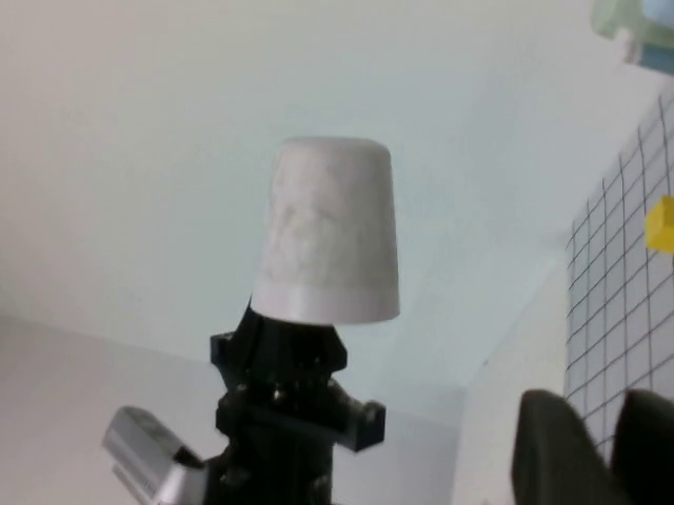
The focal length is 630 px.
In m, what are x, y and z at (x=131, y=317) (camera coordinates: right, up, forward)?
(-0.432, -0.125, 1.397)

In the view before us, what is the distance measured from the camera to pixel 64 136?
964mm

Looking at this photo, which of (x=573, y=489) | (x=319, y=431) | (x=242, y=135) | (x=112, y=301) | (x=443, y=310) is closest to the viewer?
(x=573, y=489)

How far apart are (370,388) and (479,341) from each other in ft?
1.151

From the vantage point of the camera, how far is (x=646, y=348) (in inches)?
22.83

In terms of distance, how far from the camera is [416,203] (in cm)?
89.6

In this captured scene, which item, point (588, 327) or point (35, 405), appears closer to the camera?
point (588, 327)

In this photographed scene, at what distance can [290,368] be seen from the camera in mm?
373

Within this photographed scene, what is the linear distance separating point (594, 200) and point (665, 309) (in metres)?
0.251

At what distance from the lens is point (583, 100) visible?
693 mm

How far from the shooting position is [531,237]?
889 millimetres

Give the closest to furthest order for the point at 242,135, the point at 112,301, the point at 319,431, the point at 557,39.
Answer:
1. the point at 319,431
2. the point at 557,39
3. the point at 242,135
4. the point at 112,301

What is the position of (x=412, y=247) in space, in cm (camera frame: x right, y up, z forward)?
(12.9, 2.0, 98.2)

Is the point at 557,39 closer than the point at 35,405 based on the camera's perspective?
Yes

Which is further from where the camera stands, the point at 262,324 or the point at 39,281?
the point at 39,281

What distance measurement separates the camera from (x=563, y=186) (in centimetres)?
79.8

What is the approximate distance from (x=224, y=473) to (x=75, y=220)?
0.882m

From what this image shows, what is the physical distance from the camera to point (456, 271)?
100.3 centimetres

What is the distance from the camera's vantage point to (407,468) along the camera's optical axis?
52.35 inches

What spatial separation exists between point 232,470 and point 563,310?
56.4 centimetres

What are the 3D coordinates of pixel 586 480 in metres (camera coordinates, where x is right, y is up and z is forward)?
(0.034, -0.029, 0.084)

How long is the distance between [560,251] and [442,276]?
19.6cm

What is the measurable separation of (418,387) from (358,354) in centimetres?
15.5
